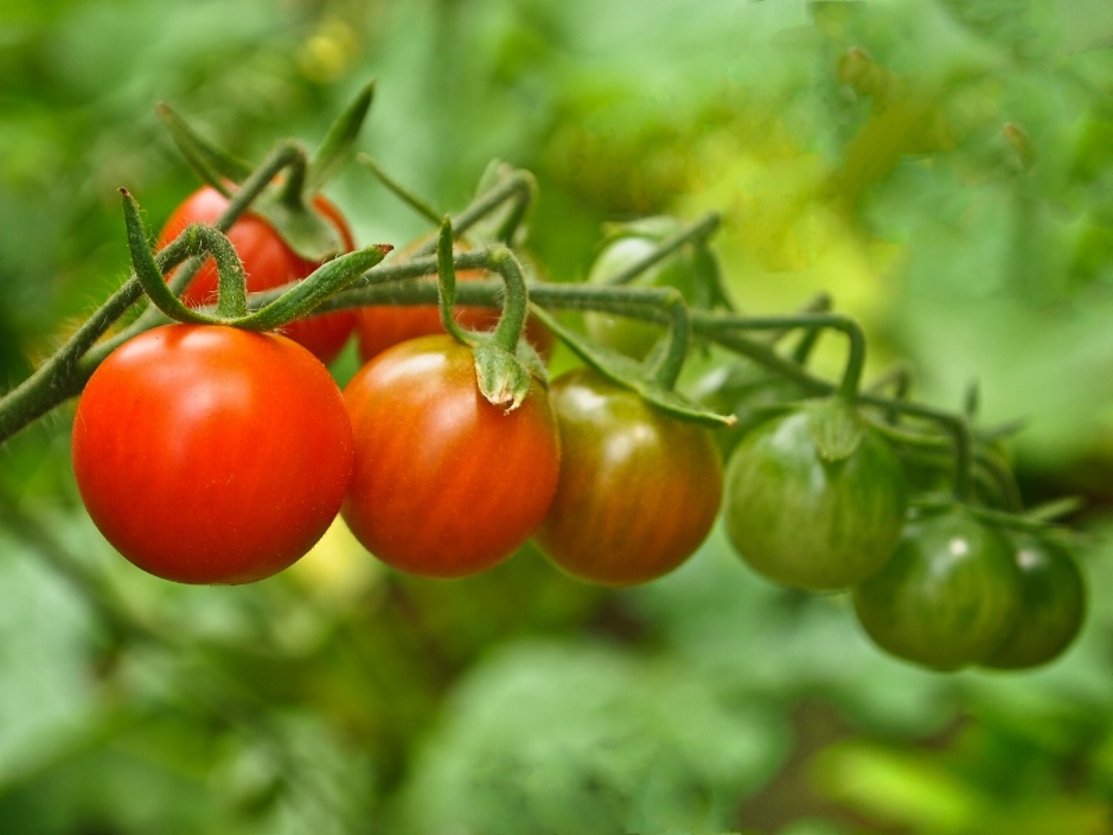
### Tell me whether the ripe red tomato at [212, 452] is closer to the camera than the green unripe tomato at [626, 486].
yes

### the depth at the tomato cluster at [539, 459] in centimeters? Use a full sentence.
Looking through the camera, the tomato cluster at [539, 459] is about 19.2 cm away.

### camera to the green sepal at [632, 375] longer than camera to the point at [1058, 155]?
no

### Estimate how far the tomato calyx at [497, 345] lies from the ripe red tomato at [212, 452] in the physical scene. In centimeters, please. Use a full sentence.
The ripe red tomato at [212, 452] and the tomato calyx at [497, 345] are 3.4 cm apart.

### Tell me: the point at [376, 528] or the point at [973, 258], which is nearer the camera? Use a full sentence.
The point at [376, 528] and the point at [973, 258] differ in depth, and the closer of them is the point at [376, 528].

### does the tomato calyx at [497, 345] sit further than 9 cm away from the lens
yes

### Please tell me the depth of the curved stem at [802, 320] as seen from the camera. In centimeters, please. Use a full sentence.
In camera coordinates, the curved stem at [802, 320] has a depth of 21.1 cm.

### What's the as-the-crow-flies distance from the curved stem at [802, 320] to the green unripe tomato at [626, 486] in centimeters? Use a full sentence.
From the curved stem at [802, 320] to the green unripe tomato at [626, 486] it is 3.1 cm.

